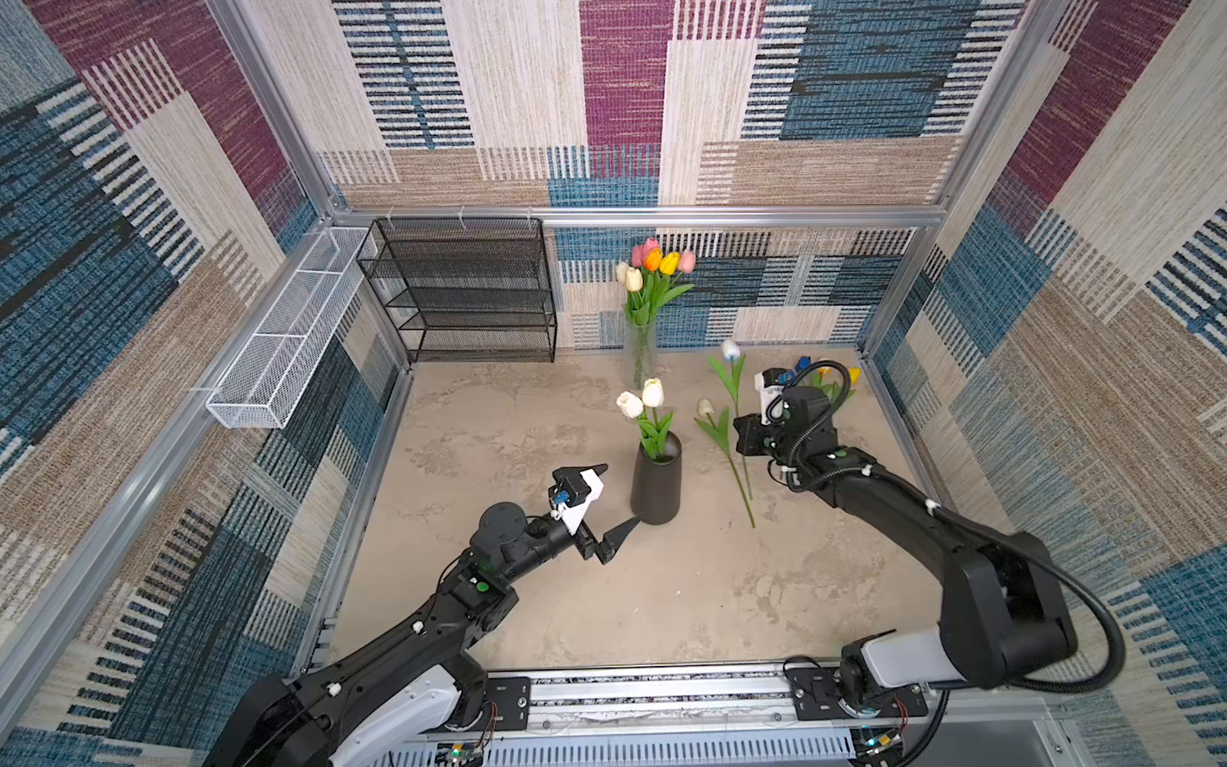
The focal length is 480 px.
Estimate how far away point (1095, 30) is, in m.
0.676
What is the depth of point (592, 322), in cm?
122.2
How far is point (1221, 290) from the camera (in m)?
0.536
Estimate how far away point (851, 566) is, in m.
0.887
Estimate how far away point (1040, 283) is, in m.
0.768
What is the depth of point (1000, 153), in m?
0.855
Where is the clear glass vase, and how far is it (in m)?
(643, 340), 1.067 m
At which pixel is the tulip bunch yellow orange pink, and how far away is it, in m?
(658, 288), 0.990 m
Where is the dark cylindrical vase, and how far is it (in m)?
(657, 484), 0.884 m
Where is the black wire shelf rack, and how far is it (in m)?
(455, 290), 1.124 m
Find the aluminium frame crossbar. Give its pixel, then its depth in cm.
(526, 216), 93.9 cm
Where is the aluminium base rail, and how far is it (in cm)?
(713, 715), 73.8 cm
